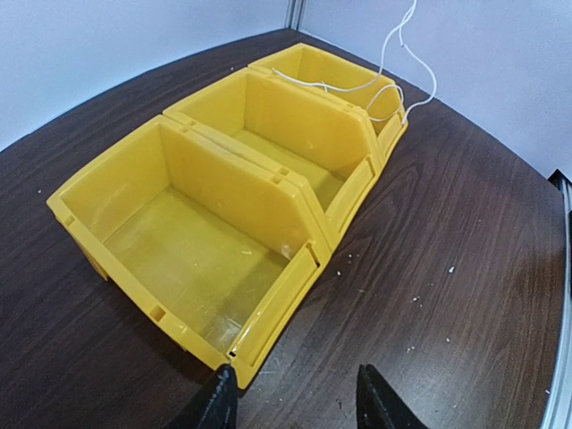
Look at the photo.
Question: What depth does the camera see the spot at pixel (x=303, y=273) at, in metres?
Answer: Estimated at 0.210 m.

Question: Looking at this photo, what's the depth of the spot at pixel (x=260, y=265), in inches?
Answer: The spot at pixel (x=260, y=265) sits about 9.7 in away.

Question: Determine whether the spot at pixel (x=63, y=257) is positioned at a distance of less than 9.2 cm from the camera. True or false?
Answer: False

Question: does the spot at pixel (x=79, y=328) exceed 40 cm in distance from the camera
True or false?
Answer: False

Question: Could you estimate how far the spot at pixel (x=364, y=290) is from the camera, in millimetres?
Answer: That's 251 mm.

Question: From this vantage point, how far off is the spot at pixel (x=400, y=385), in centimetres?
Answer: Looks like 20.5 cm.

